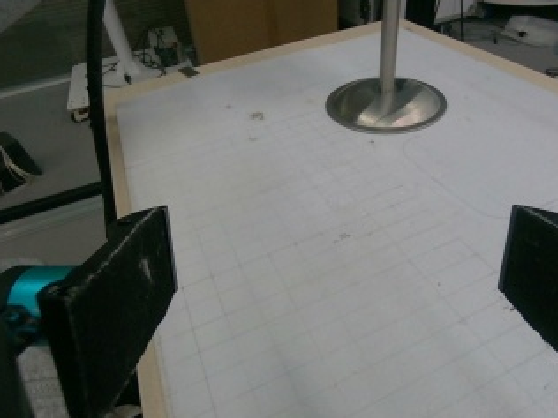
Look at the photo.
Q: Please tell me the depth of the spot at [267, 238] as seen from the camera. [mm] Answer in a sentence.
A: The depth of the spot at [267, 238] is 325 millimetres.
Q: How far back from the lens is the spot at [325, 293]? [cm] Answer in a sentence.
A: Measured from the camera, the spot at [325, 293] is 27.5 centimetres away.
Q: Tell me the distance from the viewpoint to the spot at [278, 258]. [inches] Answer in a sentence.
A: The range from the camera to the spot at [278, 258] is 12.1 inches.
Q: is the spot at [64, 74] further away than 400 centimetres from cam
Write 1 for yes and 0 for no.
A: 0
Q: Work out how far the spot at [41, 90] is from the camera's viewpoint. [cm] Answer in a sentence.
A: From where the picture was taken, the spot at [41, 90] is about 257.1 centimetres away.
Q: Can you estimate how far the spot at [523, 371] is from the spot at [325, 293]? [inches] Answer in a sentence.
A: The actual distance between the spot at [325, 293] and the spot at [523, 371] is close to 5.0 inches.
